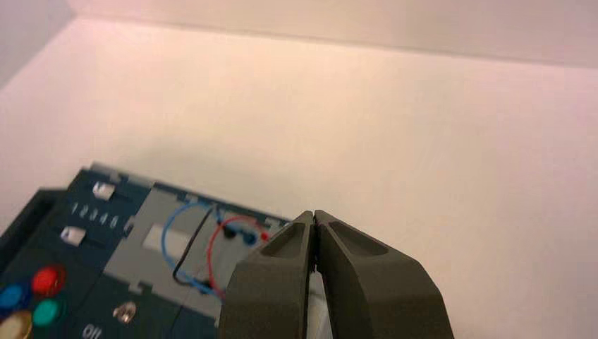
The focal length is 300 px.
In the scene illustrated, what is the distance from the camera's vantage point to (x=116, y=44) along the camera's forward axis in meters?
0.646

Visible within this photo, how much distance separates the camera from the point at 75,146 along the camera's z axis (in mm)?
512

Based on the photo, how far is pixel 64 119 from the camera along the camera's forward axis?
0.550 meters

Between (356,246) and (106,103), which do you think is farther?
(106,103)

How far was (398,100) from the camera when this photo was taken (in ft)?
1.551

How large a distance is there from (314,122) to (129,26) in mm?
519

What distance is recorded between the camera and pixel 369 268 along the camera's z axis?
0.261ft

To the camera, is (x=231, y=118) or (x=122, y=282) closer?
(x=122, y=282)

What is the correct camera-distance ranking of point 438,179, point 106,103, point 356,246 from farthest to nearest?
point 106,103 → point 438,179 → point 356,246

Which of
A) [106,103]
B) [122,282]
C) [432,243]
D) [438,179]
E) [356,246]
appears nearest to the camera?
[356,246]

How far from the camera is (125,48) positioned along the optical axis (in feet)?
2.080

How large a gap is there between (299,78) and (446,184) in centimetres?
29.2

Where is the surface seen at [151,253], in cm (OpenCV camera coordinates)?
(-14.8, 8.5, 31.0)

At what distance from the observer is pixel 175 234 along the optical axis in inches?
12.49

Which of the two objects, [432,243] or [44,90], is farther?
[44,90]

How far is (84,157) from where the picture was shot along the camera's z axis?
0.497m

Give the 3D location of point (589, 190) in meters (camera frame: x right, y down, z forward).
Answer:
(0.364, 0.024, 0.368)

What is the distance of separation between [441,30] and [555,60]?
7.08 inches

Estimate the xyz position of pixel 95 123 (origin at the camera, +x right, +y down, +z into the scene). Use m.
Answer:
(-0.357, -0.086, 0.534)

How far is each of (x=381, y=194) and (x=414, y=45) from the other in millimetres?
289

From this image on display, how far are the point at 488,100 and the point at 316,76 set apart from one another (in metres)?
0.272

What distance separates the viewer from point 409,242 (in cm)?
36.5

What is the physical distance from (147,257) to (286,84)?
349 millimetres
